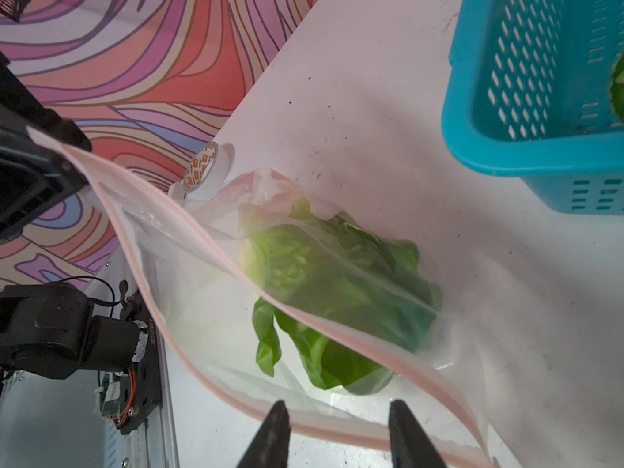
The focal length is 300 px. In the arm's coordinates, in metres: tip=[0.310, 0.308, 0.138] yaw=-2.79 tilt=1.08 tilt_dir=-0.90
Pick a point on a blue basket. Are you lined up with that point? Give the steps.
Blue basket: at (532, 124)
Spot straight below the gripper: (438, 425)
Error right in the picture: about 0.096 m
Error up in the picture: about 0.155 m
Picture right, in the arm's axes = (cos(yaw), sin(yaw)) = (cos(-2.79), sin(-2.79)) = (-0.939, -0.344)
Picture up, in the arm's axes = (-sin(yaw), cos(yaw)) = (0.344, -0.939)
Move = error right * picture right + error up * picture up = 0.096 * (-0.939, -0.344) + 0.155 * (0.344, -0.939) = (-0.037, -0.179) m
Target = tip + move = (0.310, 0.308) + (-0.037, -0.179) = (0.273, 0.129) m
Distance to move = sqrt((-0.037)^2 + (-0.179)^2) = 0.183 m
Lined up (within 0.02 m)? 0.183 >= 0.02, so no
